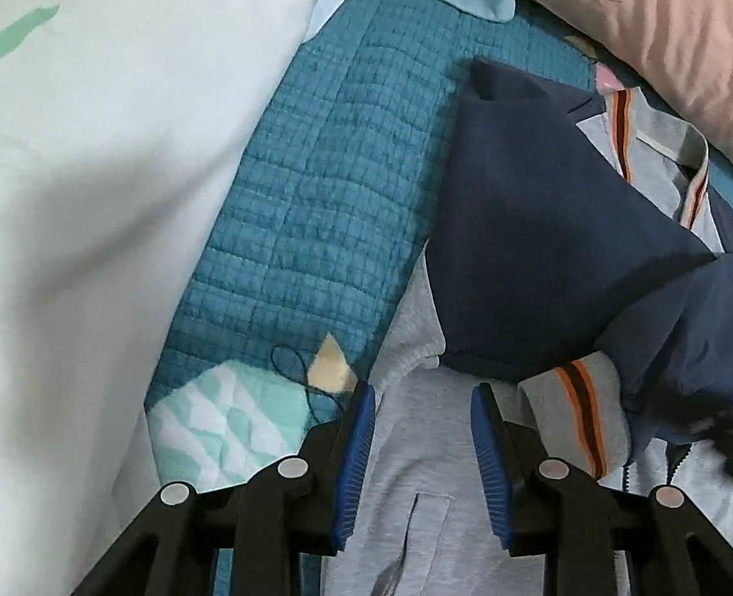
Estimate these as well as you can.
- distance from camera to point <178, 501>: 69 millimeters
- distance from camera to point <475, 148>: 217 millimeters
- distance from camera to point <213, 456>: 164 millimeters
